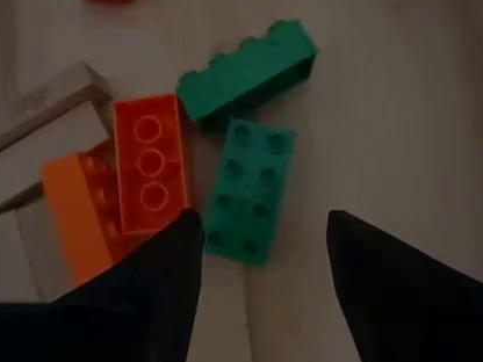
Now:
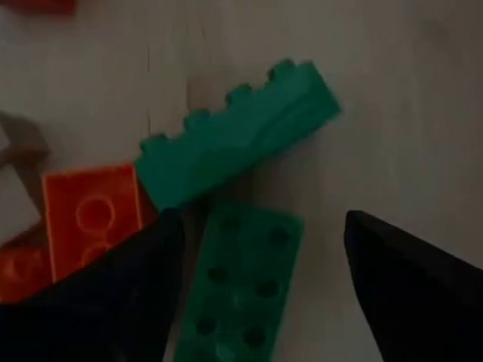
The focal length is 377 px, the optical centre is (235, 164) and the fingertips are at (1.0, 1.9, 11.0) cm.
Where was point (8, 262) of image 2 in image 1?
[89, 160]
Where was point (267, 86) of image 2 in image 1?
[265, 37]
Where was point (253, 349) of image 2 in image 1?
[260, 220]
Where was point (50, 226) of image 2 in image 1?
[117, 138]
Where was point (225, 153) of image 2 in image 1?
[237, 80]
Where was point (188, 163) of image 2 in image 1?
[212, 86]
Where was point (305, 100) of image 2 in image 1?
[293, 44]
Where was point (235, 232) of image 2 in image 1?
[245, 136]
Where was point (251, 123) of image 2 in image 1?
[255, 60]
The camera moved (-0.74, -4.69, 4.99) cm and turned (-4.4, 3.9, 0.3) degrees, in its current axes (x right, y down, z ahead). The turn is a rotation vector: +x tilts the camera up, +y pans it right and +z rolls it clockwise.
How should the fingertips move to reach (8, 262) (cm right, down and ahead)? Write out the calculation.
Match in image 1: (89, 160)
Lens distortion: small
Without the rotation = (89, 160) rotated by (4.4, -3.9, -0.3) degrees = (58, 131)
Parallax in y = 131 - 262 = -131 px
Pixels from centre = 131 - 164 = -33 px
Depth = (focal length × move down - pixels from centre × move ahead) / parallax = (377 × (-4.69) - (-33) × 4.99) / (-131) = (-1768.13 - (-164.67)) / (-131) = -1603.46 / (-131) = 12.2 cm
Right of the camera = (x - centre x) × depth / focal length = (8 - 235) × 12.2 / 377 = -7.3 cm
Down from the camera = (y - centre y) × depth / focal length = (262 - 164) × 12.2 / 377 = 3.2 cm
Offset = (right, down, depth) - fingertips = (-7.3, 3.2, 12.2) - (1.0, 1.9, 11.0) = (-8.3, 1.3, 1.2) cm
Between the fingers? no
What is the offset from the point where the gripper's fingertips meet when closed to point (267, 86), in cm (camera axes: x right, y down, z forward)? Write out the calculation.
Match in image 1: (265, 37)
Lens distortion: small
Without the rotation = (265, 37) rotated by (4.4, -3.9, -0.3) degrees = (239, 4)
Parallax in y = 4 - 86 = -82 px
Pixels from centre = 4 - 164 = -160 px
Depth = (focal length × move down - pixels from centre × move ahead) / parallax = (377 × (-4.69) - (-160) × 4.99) / (-82) = (-1768.13 - (-798.4)) / (-82) = -969.73 / (-82) = 11.8 cm
Right of the camera = (x - centre x) × depth / focal length = (267 - 235) × 11.8 / 377 = 1.0 cm
Down from the camera = (y - centre y) × depth / focal length = (86 - 164) × 11.8 / 377 = -2.4 cm
Offset = (right, down, depth) - fingertips = (1.0, -2.4, 11.8) - (1.0, 1.9, 11.0) = (0.0, -4.3, 0.8) cm
Between the fingers? no
